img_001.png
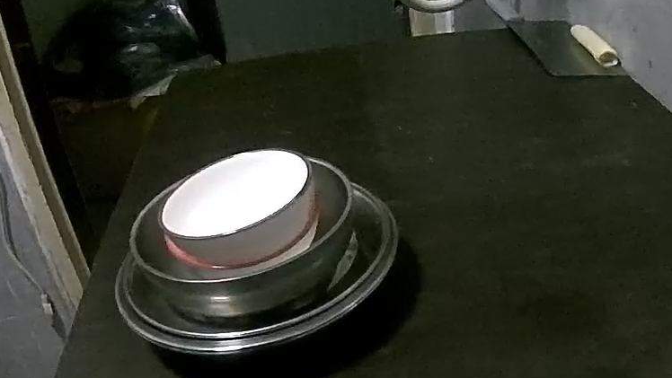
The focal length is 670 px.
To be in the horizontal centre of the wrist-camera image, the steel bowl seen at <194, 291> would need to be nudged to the right.
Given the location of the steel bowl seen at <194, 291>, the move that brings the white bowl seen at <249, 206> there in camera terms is 2.5 centimetres to the left, 4.5 centimetres down and 1.5 centimetres back.
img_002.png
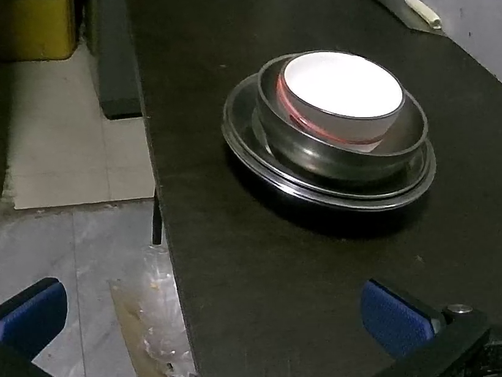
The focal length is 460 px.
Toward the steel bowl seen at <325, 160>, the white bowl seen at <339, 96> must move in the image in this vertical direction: down.
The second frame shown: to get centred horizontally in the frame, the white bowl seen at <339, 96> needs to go left.
